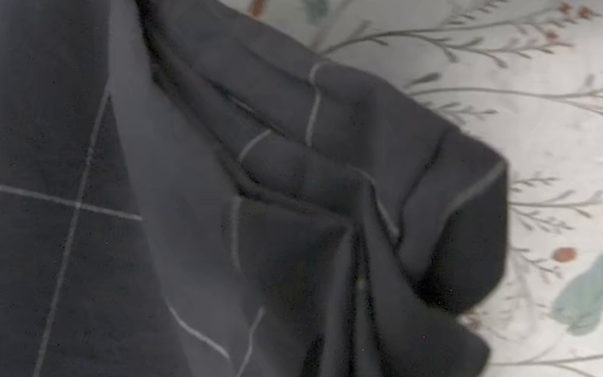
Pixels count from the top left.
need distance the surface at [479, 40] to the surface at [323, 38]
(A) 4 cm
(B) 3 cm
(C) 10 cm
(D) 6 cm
(D)
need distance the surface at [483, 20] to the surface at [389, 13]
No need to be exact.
4 cm
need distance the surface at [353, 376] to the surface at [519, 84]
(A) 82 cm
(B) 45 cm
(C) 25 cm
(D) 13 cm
(D)
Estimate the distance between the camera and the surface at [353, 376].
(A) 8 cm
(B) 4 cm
(A)
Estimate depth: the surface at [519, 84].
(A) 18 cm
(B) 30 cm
(A)
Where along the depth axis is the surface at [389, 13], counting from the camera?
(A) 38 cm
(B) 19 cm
(B)
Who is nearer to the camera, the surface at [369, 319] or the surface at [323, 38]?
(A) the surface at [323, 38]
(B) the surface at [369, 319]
(B)
